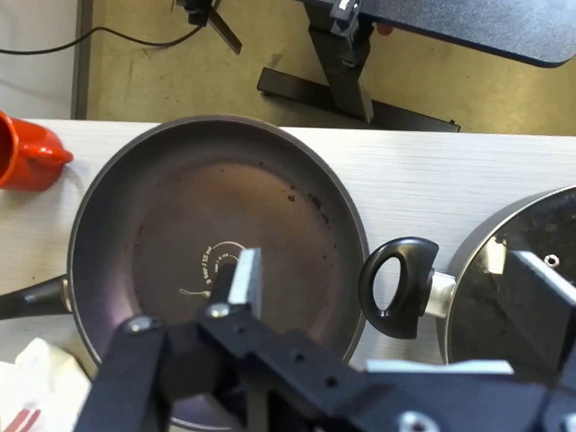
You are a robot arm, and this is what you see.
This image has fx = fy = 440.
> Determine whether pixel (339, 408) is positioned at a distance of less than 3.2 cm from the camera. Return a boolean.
False
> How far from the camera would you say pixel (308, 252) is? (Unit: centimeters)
47.3 cm
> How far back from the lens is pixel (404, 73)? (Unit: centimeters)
139.8 cm
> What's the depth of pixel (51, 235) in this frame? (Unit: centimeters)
54.9 cm
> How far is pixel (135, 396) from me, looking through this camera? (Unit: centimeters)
8.7 cm
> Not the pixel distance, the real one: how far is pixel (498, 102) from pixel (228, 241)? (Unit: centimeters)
115.2 cm
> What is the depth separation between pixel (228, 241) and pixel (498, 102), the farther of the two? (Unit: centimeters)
83.0 cm
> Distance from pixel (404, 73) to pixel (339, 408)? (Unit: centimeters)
145.4 cm
